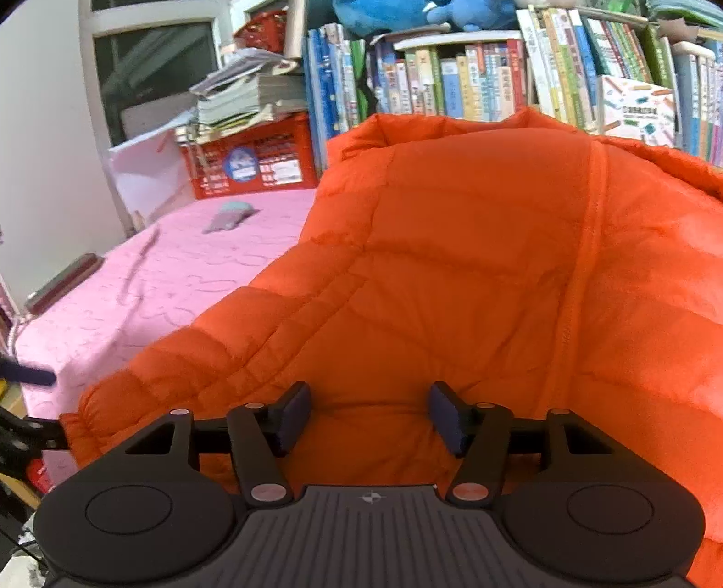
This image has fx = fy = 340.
Pick the nearer of the books near column 456, row 77 and the jacket near column 456, row 279.
Answer: jacket
Compute the norm of the vector from the books near column 456, row 77 to the jacket near column 456, row 279. (in cm)
Answer: 42
Can you tell how far pixel column 530, row 160 is from the camera? (in cm)
Answer: 21
If I'm looking through this camera, how far away is pixel column 564, row 251? (in cm)
Answer: 18
In this picture, how far from the camera is pixel column 208, row 165? (in cm)
Answer: 67
For this photo, is pixel column 396, row 215 or pixel column 211, row 293 closer to the camera?
Answer: pixel column 396, row 215
How far from the camera would you say pixel column 297, row 372 is? (in cm)
Answer: 17
How far back from the lens is pixel column 373, row 374? (in cm)
Answer: 16
